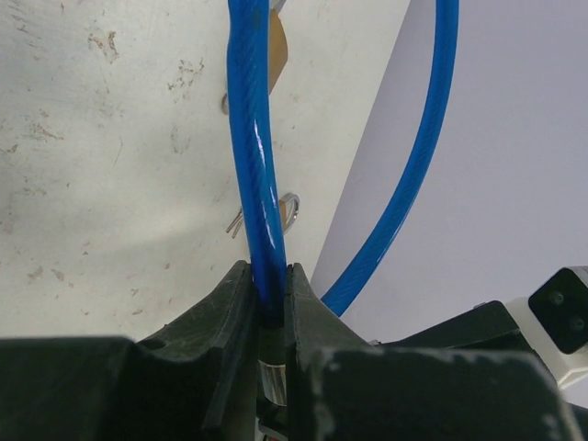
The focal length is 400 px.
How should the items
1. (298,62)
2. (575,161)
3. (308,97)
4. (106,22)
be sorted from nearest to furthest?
(106,22) → (298,62) → (308,97) → (575,161)

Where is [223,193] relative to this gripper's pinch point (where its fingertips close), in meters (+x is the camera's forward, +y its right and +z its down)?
(0.233, -0.059, -0.045)

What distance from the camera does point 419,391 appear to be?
0.03m

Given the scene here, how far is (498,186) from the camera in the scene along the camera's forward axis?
0.72 metres

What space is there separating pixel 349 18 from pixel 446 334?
1.333ft

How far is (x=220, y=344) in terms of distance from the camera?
7.2 centimetres

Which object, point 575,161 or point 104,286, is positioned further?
point 575,161

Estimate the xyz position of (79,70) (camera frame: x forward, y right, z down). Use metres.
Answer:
(0.204, -0.112, -0.078)

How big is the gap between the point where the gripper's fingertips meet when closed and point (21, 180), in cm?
14.4

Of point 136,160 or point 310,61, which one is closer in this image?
point 136,160

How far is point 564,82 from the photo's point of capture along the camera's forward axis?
2.210ft

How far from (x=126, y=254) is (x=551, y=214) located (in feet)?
2.31

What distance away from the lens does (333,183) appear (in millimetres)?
696

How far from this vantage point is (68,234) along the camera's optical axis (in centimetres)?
23.6

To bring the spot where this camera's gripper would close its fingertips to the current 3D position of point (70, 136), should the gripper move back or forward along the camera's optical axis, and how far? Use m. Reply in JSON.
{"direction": "forward", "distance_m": 0.064}

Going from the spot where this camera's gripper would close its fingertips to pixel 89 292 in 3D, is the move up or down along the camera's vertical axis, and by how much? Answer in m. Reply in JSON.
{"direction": "down", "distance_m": 0.031}

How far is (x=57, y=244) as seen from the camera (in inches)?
9.11

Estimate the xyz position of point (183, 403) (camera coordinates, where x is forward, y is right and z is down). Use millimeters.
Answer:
(48, -14, 23)

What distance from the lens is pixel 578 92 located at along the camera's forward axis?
0.67 metres

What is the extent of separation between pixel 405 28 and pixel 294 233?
1.490 feet

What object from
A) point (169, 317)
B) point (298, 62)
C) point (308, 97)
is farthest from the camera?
point (308, 97)

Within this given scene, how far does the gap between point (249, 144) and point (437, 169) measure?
707mm

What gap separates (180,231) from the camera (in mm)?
340

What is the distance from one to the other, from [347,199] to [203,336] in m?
0.75

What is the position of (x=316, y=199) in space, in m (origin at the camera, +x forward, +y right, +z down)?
(0.644, 0.036, -0.033)

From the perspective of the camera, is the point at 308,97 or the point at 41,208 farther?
the point at 308,97

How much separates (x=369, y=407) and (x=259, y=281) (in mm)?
95
